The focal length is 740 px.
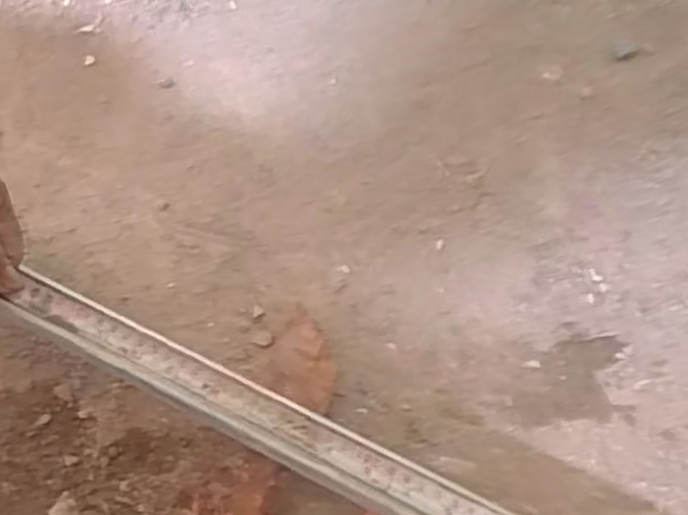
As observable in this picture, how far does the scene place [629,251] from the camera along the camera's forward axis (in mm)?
631

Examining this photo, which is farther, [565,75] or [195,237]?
[565,75]

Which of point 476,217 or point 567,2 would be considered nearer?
point 476,217

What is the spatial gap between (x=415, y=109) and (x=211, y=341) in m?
0.265

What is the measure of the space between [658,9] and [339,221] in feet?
1.151

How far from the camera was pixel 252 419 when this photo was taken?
0.455 metres

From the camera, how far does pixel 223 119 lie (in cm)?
61.8

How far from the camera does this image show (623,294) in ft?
2.021

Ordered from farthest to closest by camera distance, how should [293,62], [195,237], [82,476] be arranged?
1. [293,62]
2. [195,237]
3. [82,476]

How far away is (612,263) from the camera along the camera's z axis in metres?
0.625

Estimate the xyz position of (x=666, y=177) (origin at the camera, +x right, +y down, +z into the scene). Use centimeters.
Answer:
(25.0, -6.7, 66.0)

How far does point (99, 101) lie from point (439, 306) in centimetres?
32.6

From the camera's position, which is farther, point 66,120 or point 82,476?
point 66,120

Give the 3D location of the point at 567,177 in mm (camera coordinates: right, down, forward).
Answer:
(174, -67, 650)

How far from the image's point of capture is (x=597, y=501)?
1.848ft

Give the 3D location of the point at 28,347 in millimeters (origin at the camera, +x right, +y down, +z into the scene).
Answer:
(-239, 69, 529)

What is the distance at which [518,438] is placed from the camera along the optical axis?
0.567m

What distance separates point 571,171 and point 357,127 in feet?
0.575

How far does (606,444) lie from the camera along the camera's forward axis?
0.576m

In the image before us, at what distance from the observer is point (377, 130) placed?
64.1 centimetres

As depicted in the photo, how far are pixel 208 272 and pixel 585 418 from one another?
29.1 centimetres

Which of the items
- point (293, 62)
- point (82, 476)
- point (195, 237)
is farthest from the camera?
point (293, 62)

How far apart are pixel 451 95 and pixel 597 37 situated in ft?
0.467
